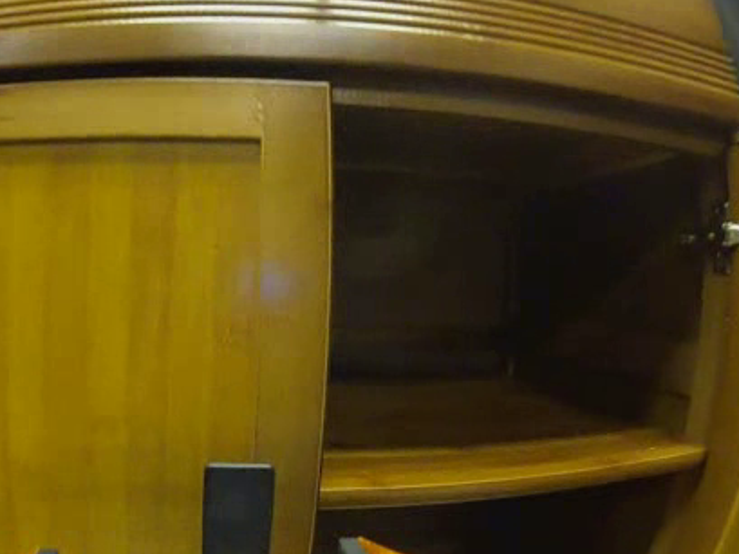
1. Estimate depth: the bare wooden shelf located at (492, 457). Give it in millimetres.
about 331 millimetres
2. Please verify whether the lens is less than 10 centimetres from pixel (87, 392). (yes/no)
no
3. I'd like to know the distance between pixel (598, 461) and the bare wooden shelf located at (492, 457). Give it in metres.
about 0.069 metres
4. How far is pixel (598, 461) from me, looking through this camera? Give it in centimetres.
about 31.9 centimetres
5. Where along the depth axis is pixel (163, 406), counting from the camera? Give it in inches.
about 9.8 inches
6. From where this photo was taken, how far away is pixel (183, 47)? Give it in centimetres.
about 24.4 centimetres
